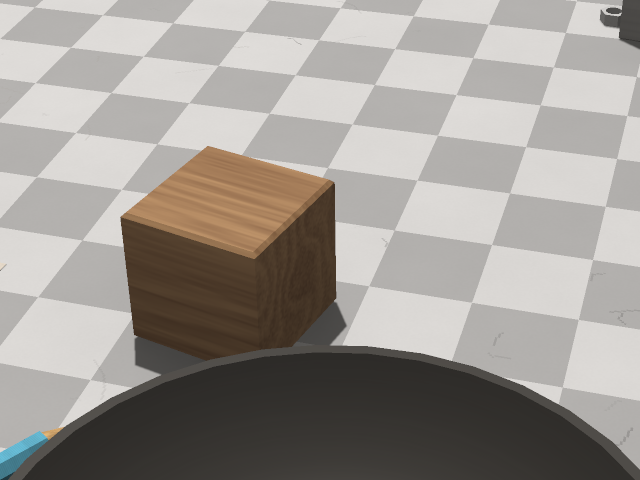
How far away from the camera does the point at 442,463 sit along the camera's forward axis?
34.4cm

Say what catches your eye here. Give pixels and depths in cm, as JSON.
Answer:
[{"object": "cube", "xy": [230, 256], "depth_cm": 37.5}]

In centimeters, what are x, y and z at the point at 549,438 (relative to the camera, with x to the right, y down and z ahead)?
(5.5, 4.7, 33.2)

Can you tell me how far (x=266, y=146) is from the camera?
0.505 metres

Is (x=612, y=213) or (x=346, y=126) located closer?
(x=612, y=213)

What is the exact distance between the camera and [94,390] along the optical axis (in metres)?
0.394

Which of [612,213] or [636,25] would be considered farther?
[636,25]

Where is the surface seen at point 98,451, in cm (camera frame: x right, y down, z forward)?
(-5.3, 5.1, 33.3)

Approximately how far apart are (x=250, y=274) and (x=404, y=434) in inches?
2.43

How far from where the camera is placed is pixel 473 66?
0.555m

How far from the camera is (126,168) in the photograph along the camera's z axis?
1.621 feet

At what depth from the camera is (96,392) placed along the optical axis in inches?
15.46

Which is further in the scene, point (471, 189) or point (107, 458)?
point (471, 189)

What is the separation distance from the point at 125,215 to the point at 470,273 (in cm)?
11.4

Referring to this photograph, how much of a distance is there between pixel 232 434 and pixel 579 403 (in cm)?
10.1

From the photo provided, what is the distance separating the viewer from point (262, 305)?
382 millimetres

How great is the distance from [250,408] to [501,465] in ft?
0.210

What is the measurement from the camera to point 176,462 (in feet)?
1.123
